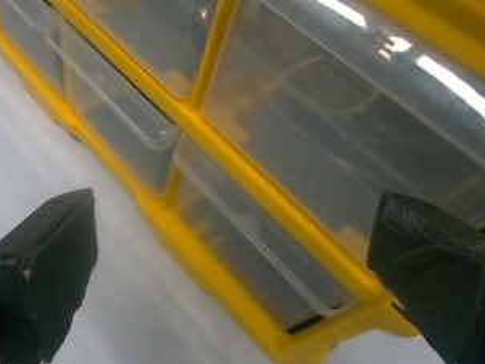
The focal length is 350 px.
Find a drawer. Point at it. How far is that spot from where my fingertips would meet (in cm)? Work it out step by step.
Where the fingertips would meet: at (225, 219), depth ~ 11.2 cm
Drawer: at (323, 298), depth ~ 16.1 cm
Ahead = object depth - fingertip depth = 16.1 - 11.2 = 4.9 cm
Right of the fingertips ~ 4.9 cm
Down from the fingertips ~ 4.0 cm
Distance = sqrt(ahead**2 + right**2 + down**2) = sqrt(4.9**2 + 4.9**2 + 4.0**2) = 8.0 cm
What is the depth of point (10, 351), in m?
0.067
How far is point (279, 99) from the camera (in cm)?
14.0
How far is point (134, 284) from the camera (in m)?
0.244
